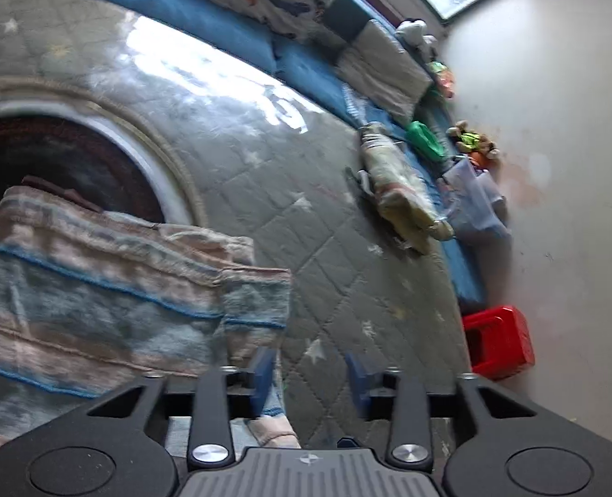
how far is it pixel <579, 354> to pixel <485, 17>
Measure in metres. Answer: 2.57 m
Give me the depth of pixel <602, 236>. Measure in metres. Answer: 1.24 m
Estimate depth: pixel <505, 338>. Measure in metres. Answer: 1.25 m
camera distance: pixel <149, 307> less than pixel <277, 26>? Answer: yes
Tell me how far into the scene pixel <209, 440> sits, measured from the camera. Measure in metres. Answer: 0.06 m
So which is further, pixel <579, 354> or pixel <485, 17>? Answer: pixel <485, 17>
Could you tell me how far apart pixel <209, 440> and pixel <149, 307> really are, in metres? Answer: 0.14 m
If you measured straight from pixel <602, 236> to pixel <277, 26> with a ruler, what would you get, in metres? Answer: 1.92 m
